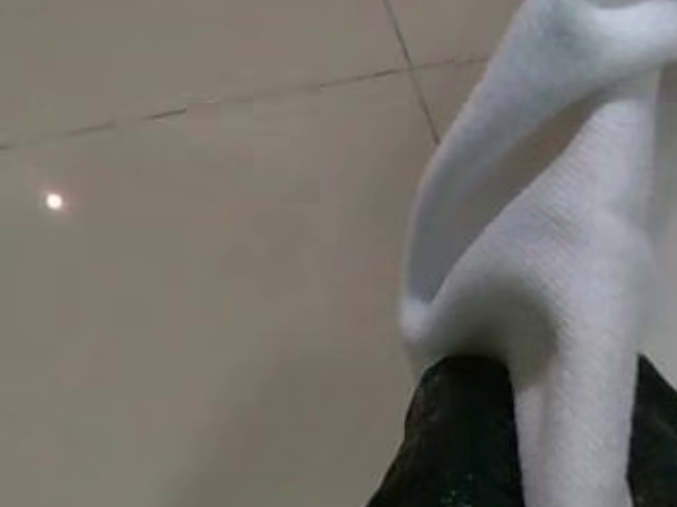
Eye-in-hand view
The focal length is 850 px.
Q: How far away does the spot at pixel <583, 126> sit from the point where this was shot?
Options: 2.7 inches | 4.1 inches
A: 2.7 inches
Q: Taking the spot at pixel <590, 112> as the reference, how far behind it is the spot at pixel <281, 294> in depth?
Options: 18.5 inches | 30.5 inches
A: 30.5 inches
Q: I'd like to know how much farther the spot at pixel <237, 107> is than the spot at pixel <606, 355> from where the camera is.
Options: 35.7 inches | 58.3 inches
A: 35.7 inches
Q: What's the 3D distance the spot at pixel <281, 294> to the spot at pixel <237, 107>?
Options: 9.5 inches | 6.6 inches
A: 9.5 inches
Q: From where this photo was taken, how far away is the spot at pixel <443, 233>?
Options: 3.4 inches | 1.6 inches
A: 3.4 inches
